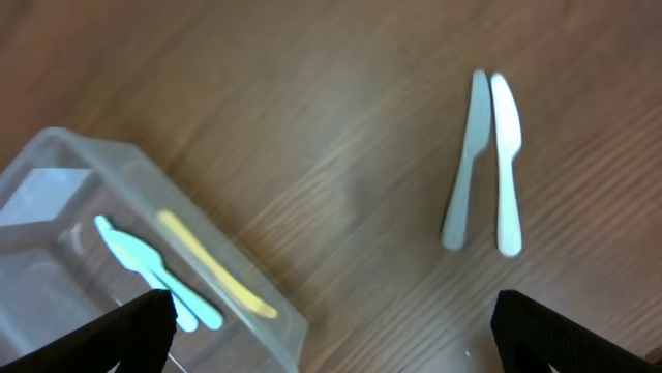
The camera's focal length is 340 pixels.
L/R offset to the pale utensil handle at (453,232) (centimeters): 13 to the right
the pale utensil handle at (453,232) observed depth (centimeters): 34
